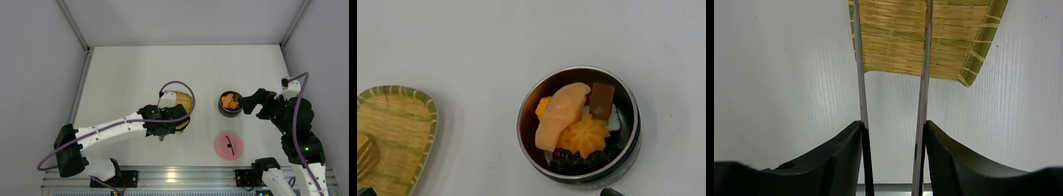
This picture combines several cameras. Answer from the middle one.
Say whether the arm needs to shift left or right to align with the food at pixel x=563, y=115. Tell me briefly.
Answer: Right, I think.
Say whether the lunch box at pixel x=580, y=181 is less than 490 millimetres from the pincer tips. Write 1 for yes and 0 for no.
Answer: 1
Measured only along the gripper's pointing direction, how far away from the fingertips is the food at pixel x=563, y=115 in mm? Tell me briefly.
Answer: 176 millimetres.
